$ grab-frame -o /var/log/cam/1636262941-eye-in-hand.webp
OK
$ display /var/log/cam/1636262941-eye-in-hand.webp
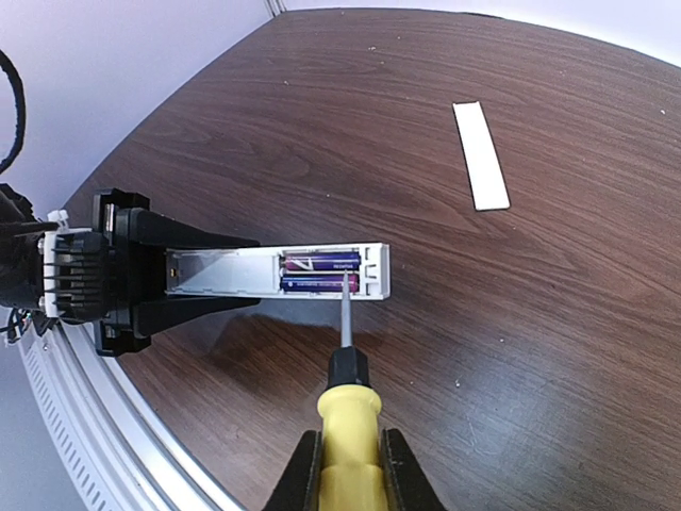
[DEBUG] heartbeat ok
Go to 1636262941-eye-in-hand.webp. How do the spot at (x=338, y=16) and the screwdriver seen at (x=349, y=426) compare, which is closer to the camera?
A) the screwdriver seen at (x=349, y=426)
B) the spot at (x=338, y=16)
A)

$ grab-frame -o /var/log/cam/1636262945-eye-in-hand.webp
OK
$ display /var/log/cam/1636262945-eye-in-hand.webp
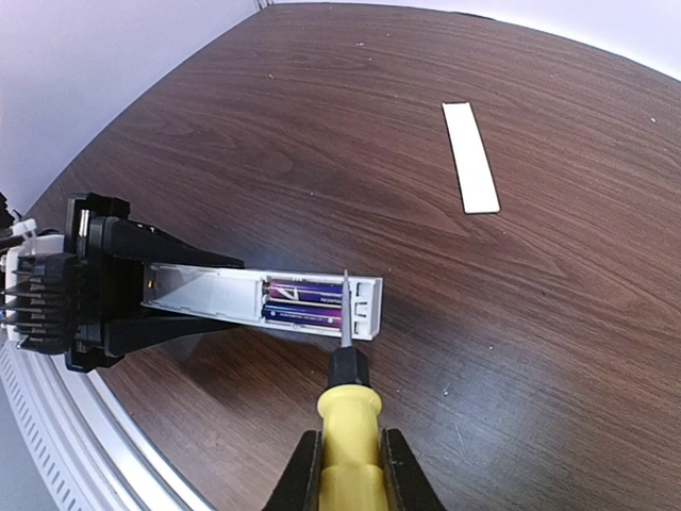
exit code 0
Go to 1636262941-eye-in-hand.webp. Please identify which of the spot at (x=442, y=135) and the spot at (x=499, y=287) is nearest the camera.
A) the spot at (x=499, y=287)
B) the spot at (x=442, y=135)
A)

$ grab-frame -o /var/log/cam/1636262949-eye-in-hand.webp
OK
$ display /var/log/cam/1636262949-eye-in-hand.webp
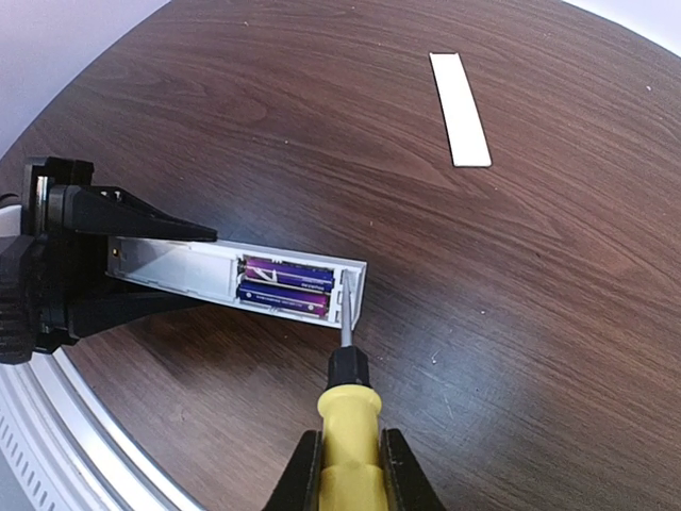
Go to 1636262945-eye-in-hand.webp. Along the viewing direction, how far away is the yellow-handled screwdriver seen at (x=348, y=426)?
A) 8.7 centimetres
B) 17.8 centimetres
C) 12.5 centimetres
A)

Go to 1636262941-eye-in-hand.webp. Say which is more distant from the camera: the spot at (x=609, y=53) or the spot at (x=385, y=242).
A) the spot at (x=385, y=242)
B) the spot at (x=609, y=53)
B)

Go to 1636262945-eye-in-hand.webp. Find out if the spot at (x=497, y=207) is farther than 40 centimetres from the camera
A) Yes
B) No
B)

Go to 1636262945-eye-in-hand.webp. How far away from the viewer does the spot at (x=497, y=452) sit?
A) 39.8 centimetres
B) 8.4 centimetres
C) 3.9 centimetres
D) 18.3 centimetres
D)

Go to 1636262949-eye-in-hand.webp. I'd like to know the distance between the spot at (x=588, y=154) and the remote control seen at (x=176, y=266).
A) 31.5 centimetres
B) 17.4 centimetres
A)

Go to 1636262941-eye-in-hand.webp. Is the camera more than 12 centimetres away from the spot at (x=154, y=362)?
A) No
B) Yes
B)

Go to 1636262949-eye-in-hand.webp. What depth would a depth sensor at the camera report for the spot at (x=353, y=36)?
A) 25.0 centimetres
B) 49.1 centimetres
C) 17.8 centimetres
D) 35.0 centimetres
D)

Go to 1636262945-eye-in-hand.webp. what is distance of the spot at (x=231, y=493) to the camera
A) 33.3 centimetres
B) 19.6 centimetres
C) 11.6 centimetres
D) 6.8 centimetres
B)

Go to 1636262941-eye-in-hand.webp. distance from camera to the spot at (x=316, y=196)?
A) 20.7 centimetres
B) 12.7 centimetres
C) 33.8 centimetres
C)

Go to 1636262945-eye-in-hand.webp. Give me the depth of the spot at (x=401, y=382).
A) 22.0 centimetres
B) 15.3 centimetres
A)

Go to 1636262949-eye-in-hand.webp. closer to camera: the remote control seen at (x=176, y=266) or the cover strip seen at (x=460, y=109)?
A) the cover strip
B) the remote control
B)

